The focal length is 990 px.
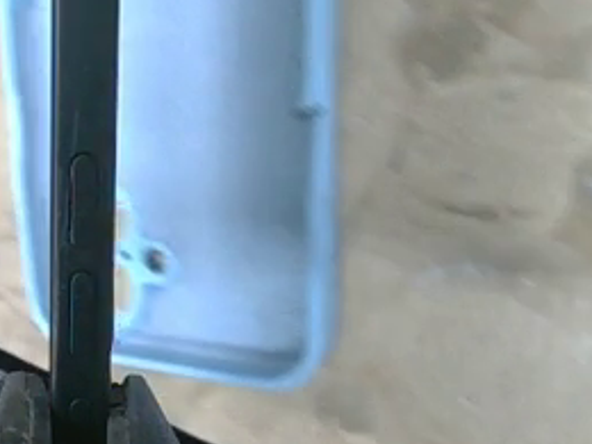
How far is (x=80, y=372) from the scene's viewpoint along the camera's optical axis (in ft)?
0.380

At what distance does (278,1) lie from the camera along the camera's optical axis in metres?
0.207

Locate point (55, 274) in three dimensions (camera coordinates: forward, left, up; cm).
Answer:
(11.3, 2.8, -0.6)

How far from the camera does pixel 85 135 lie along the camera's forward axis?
0.362 feet

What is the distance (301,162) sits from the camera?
0.213m

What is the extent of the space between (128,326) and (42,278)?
0.028 metres

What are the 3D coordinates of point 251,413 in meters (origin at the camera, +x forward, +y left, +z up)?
(0.234, 0.011, -0.045)

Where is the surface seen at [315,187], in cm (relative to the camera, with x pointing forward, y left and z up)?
(21.4, -0.3, 0.7)

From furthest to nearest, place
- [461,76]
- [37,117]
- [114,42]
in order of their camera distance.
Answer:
[37,117] → [461,76] → [114,42]

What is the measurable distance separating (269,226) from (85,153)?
0.365 ft

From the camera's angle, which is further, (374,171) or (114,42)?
(374,171)

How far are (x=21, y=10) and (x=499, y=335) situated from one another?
129 millimetres

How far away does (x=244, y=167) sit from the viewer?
219mm

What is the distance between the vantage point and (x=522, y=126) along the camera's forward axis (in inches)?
7.69

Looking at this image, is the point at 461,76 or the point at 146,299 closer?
the point at 461,76

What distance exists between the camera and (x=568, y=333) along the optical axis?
0.662ft

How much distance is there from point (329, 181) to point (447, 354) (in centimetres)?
4.3

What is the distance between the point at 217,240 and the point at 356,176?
3.6 centimetres

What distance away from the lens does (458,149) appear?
20.1 centimetres

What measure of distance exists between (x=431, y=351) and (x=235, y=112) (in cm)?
6.5

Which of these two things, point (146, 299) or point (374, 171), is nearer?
point (374, 171)

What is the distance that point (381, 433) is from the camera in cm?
22.3

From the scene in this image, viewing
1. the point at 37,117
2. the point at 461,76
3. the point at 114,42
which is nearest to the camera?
the point at 114,42
